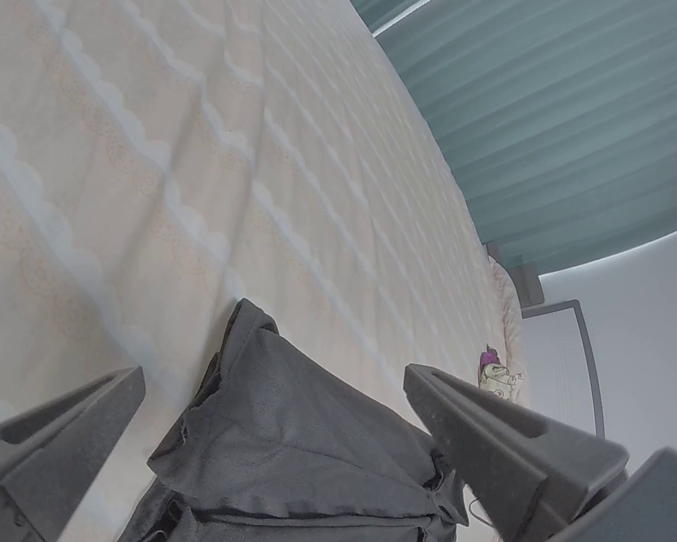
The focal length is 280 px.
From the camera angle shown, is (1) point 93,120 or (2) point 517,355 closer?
(1) point 93,120

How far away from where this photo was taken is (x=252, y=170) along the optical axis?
21.7 cm

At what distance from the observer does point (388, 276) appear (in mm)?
391

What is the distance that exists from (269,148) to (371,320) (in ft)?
0.707

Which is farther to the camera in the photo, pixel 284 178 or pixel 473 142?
pixel 473 142

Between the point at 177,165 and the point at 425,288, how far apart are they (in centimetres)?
44.6

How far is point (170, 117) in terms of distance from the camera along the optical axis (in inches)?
6.23

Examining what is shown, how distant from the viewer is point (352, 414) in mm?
257

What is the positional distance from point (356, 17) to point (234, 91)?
3.208ft

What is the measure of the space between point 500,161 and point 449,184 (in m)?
0.672

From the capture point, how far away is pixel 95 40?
0.112 metres

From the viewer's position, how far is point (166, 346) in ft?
0.450

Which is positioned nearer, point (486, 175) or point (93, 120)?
point (93, 120)

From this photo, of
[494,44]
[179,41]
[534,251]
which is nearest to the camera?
[179,41]

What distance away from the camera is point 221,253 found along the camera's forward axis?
176 millimetres

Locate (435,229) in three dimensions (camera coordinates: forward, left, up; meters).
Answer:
(0.673, -0.231, 0.094)

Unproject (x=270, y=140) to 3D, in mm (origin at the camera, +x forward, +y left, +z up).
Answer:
(249, 62, 125)

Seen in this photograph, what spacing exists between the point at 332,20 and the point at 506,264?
1.939 metres

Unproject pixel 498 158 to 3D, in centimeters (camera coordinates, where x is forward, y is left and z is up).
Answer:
(144.6, -90.8, 58.2)

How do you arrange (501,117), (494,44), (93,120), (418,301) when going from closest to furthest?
(93,120) → (418,301) → (494,44) → (501,117)

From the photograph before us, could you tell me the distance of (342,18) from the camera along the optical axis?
653mm

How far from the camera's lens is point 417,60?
119.9 centimetres

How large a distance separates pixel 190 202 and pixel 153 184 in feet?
0.091
